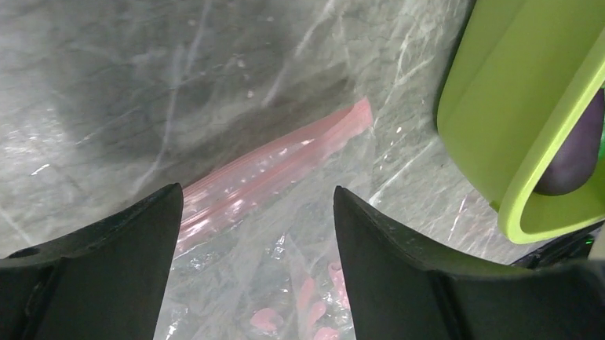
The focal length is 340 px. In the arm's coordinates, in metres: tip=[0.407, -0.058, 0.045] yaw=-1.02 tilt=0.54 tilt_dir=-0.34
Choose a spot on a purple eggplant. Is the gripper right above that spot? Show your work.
Purple eggplant: pixel (571, 167)
Where the gripper would land: (232, 155)
Error right in the image ~ 0.206 m
Error up in the image ~ -0.027 m
Image right, in the arm's axes = (cos(yaw), sin(yaw)) = (cos(-1.02), sin(-1.02)) = (0.523, -0.852)
Image up, in the arm's axes = (-sin(yaw), cos(yaw)) = (0.852, 0.523)
Move = error right * image right + error up * image up = 0.206 * (0.523, -0.852) + (-0.027) * (0.852, 0.523) = (0.085, -0.190) m
New position = tip + move = (0.407, -0.058) + (0.085, -0.190) = (0.492, -0.248) m
Distance to move = sqrt(0.085**2 + (-0.190)**2) = 0.208 m
Lined up (within 0.02 m)? 0.208 >= 0.02, so no
